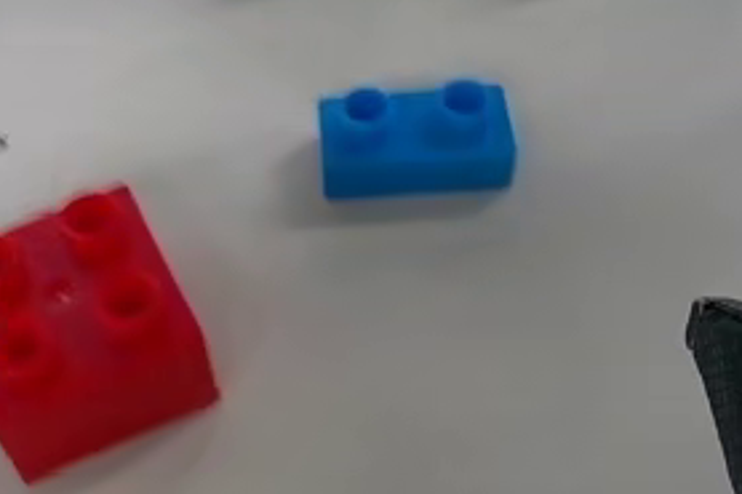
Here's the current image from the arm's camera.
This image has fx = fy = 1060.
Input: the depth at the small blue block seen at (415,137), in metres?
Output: 0.170 metres
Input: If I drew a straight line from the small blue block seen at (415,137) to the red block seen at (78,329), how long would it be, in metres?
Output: 0.063 metres
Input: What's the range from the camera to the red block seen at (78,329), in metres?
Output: 0.147 metres
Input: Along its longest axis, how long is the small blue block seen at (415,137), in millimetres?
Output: 31 millimetres
